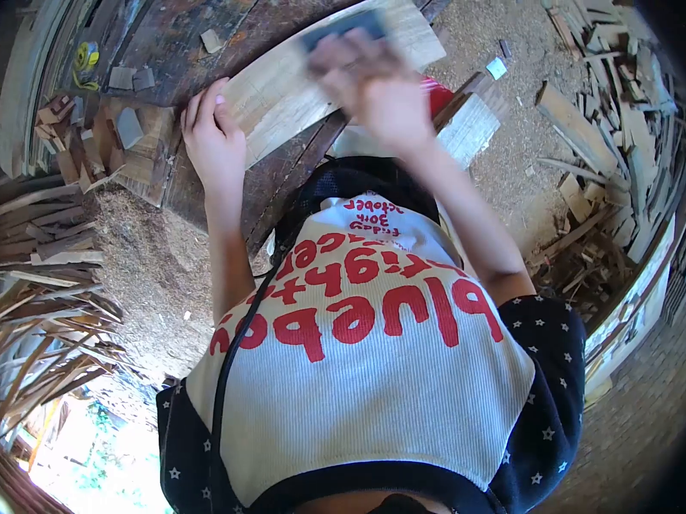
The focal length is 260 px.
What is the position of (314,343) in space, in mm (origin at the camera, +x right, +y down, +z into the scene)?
(-17, 53, 155)

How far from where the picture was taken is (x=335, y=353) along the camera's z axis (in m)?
0.151

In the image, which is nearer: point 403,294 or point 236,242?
point 403,294

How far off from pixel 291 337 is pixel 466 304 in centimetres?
11.4

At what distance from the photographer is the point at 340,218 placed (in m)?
0.305

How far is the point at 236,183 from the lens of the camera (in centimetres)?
25.4

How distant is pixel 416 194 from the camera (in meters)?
0.363

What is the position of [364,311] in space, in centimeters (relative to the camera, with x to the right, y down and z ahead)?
(1.4, 3.4, 16.2)

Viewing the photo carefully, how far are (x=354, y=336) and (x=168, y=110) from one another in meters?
0.342

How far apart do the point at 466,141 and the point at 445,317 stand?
2.029 feet

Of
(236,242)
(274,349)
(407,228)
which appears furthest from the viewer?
(407,228)

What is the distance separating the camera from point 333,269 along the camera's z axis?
0.636 feet

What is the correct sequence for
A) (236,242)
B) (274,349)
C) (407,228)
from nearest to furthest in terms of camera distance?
(274,349)
(236,242)
(407,228)

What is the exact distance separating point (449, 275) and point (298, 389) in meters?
0.124

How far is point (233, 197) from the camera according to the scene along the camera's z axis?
0.258m

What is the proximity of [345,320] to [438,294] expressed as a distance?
6.2 cm

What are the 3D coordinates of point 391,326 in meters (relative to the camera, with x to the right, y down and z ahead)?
(0.030, 0.042, 0.154)

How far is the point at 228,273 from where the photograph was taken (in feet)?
0.943

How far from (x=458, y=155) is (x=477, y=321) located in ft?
1.965

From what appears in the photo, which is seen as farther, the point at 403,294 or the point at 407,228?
the point at 407,228

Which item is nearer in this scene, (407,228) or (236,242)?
(236,242)

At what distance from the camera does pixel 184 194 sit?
0.324 metres

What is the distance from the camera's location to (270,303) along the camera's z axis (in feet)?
0.590
